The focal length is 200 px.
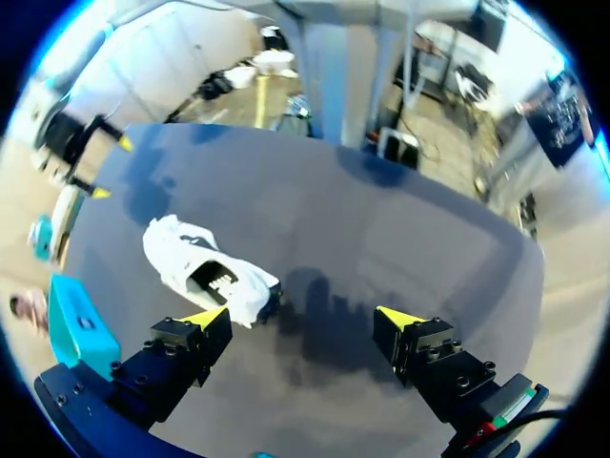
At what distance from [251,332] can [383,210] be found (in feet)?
1.003

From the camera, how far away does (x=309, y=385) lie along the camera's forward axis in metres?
0.254

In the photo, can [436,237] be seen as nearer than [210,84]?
Yes

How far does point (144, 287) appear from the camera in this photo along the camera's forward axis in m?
0.328

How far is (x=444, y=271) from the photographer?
290 millimetres

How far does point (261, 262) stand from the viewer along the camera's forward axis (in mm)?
326

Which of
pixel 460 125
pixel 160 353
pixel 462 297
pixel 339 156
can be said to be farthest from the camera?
pixel 460 125

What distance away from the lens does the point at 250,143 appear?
0.412 meters

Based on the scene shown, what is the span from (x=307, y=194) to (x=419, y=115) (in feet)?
5.982

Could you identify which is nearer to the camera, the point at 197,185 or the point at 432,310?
the point at 432,310

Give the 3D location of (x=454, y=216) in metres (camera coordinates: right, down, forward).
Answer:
(0.301, -0.035, 0.319)

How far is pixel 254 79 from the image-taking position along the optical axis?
5.759ft

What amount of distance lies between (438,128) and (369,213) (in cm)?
178.2

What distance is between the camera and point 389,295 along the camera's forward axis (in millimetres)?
291

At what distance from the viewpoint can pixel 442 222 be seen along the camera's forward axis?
31.8 cm

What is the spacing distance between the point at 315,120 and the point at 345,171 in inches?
19.88

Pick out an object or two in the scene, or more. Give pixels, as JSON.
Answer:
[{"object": "shoe", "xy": [205, 268]}]

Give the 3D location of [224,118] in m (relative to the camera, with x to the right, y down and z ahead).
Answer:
(-0.732, -1.067, 1.553)
